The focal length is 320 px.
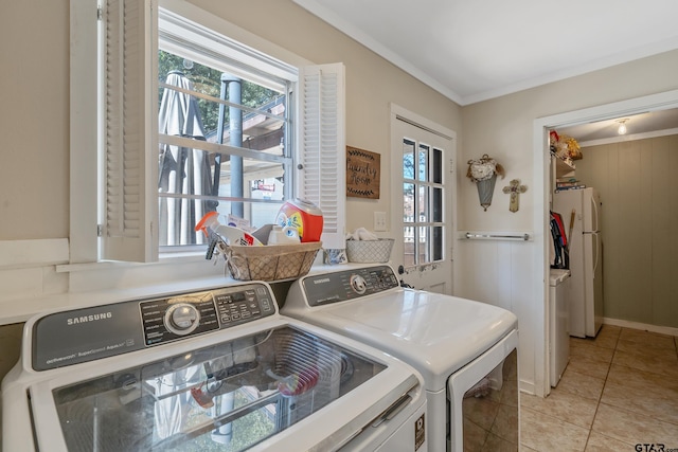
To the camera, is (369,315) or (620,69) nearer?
(369,315)

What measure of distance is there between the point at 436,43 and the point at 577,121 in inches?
50.2

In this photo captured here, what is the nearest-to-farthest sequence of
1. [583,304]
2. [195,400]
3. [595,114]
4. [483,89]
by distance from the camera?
[195,400]
[595,114]
[483,89]
[583,304]

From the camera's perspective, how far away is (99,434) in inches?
21.0

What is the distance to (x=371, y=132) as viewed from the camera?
6.53 feet

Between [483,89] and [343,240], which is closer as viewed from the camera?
[343,240]

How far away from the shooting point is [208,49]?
1.34m

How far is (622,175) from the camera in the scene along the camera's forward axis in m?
3.91

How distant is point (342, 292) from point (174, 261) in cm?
66

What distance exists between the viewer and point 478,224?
287 centimetres

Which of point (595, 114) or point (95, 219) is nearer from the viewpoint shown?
point (95, 219)

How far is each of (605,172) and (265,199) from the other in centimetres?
454

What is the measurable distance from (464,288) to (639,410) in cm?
139

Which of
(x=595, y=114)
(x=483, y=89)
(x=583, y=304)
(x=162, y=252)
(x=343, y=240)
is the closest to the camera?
(x=162, y=252)

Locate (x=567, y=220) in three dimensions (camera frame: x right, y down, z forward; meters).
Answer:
(2.66, -0.06, 3.69)

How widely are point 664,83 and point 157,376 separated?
3.15 meters

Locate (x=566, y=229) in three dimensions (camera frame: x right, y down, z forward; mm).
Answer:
(2651, 37, 3686)

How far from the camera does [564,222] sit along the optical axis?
12.1 ft

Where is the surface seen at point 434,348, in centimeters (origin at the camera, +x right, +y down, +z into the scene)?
(26, 33, 84)

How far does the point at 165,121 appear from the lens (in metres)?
1.25

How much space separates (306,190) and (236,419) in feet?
3.75

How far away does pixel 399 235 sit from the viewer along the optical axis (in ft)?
7.29

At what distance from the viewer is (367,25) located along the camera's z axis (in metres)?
1.83
